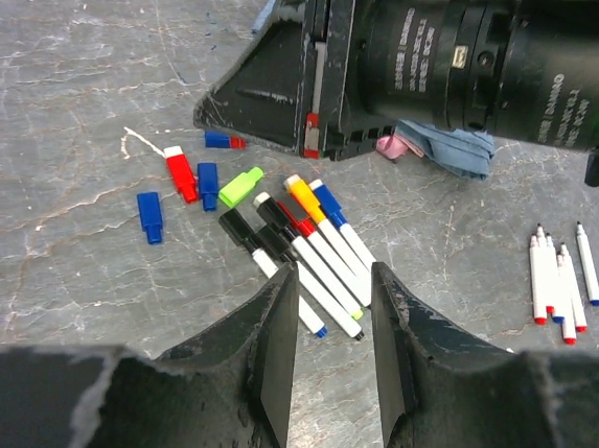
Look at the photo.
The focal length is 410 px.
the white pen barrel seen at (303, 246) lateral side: left
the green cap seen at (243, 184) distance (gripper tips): 160 mm
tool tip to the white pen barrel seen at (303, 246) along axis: 90 mm
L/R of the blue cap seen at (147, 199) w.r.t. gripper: left
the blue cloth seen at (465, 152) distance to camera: 360 mm
